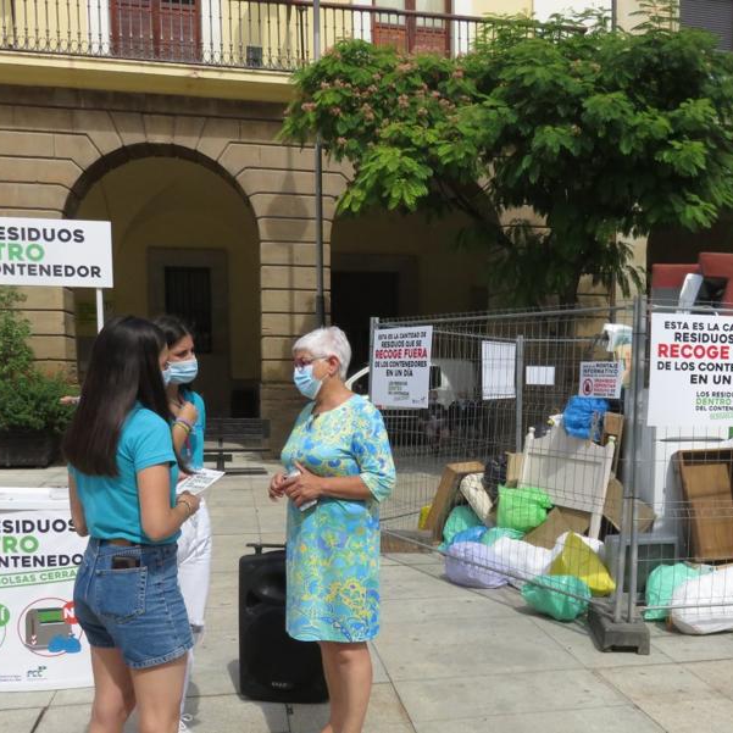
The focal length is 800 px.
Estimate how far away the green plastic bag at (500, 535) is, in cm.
605.5
